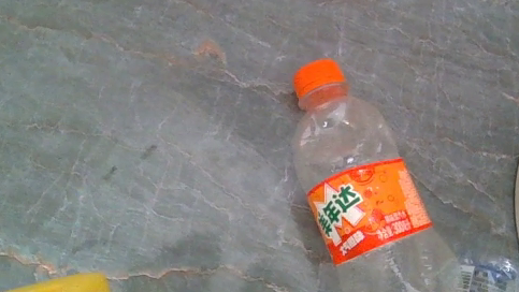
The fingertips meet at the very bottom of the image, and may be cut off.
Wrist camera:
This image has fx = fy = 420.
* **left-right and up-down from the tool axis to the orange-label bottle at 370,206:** right by 3 cm, down by 5 cm
